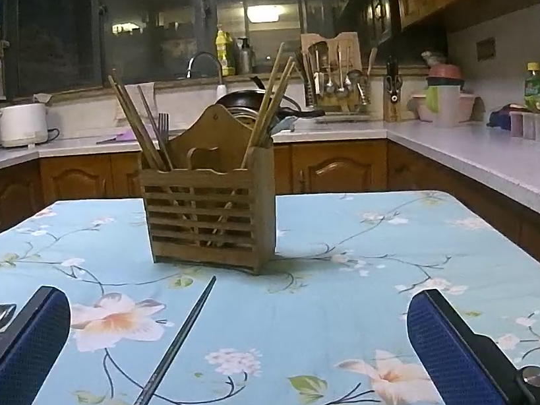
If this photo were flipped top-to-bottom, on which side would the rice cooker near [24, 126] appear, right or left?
left
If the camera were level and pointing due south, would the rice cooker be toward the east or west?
east
